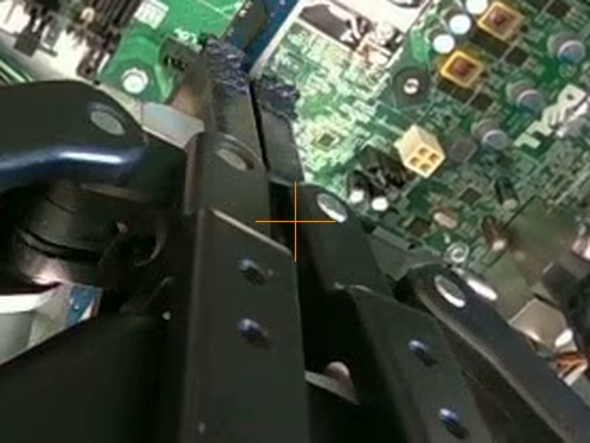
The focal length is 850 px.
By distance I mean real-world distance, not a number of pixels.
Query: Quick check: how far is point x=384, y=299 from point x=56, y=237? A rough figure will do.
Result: The distance is about 4 centimetres.
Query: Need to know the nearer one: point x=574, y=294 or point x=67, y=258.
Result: I'd say point x=67, y=258.
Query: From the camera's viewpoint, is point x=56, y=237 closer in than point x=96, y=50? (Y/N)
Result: Y
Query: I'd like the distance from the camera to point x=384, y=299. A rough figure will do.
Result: About 10 centimetres.
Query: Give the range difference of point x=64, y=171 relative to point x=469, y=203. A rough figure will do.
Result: That's about -20 centimetres.
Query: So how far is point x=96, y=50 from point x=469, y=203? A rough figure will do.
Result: Just about 14 centimetres.
